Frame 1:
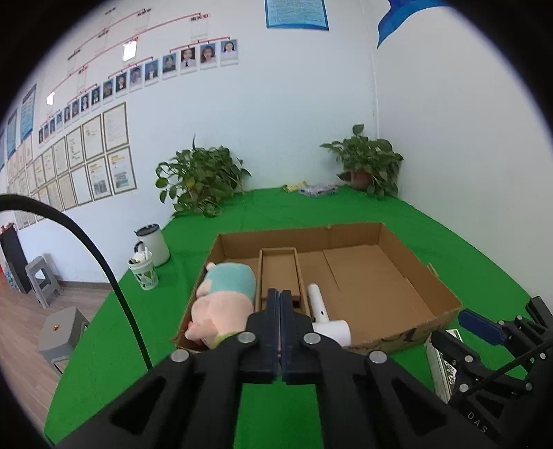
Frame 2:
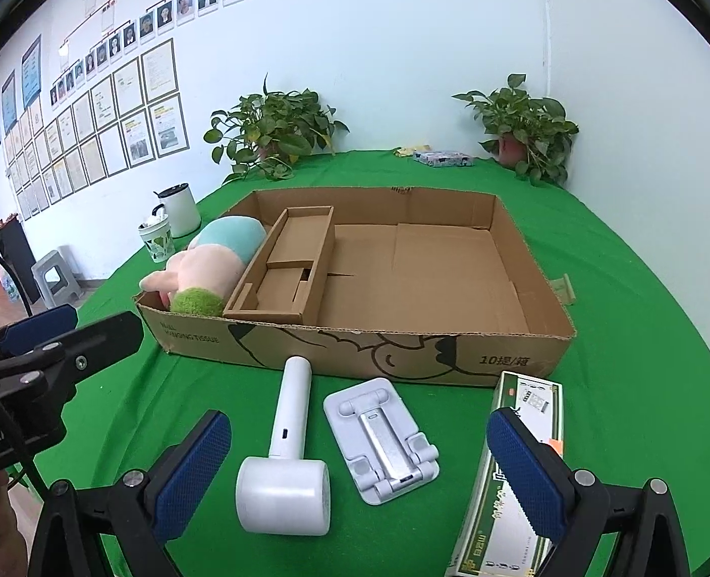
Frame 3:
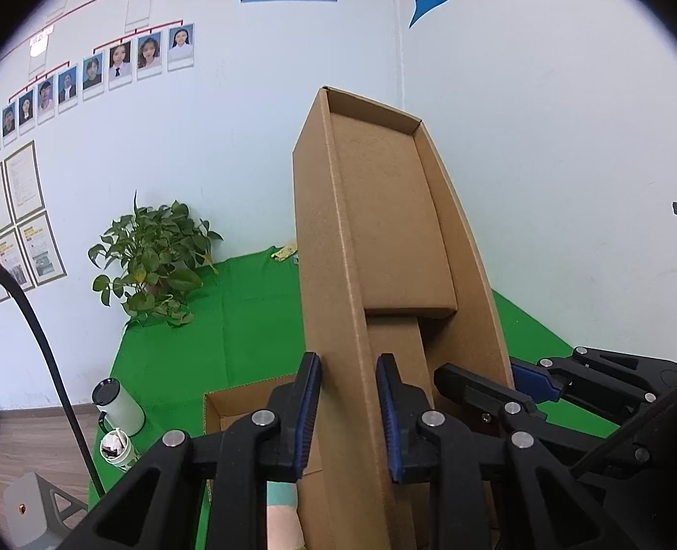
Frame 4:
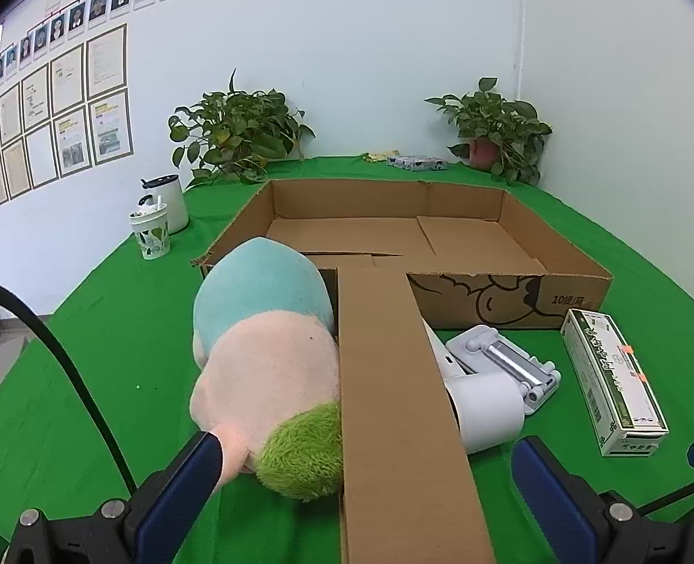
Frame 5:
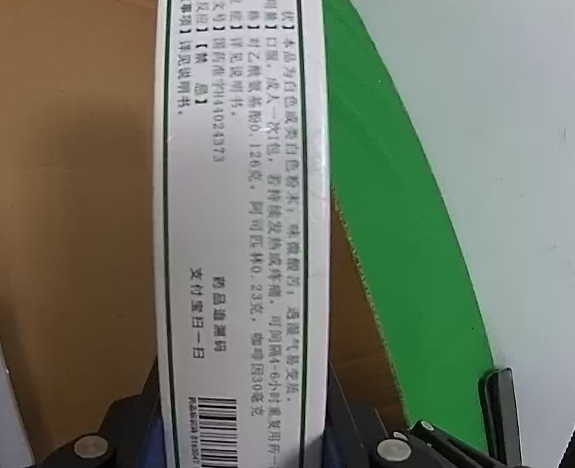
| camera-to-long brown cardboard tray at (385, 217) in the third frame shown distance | 0.162 metres. |
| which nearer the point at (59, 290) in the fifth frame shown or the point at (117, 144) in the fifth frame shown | The point at (59, 290) in the fifth frame shown. |
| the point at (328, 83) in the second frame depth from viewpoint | 1.232 metres. |
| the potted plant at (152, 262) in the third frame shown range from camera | 0.790 metres. |
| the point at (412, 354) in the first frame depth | 0.254 metres. |
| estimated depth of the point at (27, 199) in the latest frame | 0.183 metres. |
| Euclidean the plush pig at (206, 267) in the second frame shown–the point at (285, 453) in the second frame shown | 0.249 metres. |
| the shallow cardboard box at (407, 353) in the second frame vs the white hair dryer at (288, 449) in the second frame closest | The white hair dryer. |
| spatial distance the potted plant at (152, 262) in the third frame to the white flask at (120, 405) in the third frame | 0.494 metres. |
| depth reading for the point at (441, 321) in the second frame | 0.368 metres. |
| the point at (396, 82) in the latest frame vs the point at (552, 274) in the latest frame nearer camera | The point at (552, 274) in the latest frame. |
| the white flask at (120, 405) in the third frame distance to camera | 0.419 metres. |
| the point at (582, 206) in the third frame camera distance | 0.502 metres. |
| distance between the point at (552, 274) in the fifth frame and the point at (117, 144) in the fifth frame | 0.523 metres. |
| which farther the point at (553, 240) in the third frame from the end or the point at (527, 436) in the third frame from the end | The point at (553, 240) in the third frame from the end. |
